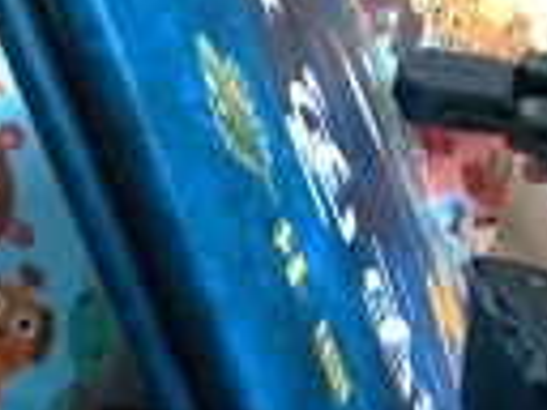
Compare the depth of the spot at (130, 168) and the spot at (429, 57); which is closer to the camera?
the spot at (130, 168)
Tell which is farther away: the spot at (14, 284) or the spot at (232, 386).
the spot at (14, 284)
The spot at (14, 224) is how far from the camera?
about 240 millimeters
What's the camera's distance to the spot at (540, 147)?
about 322 millimeters
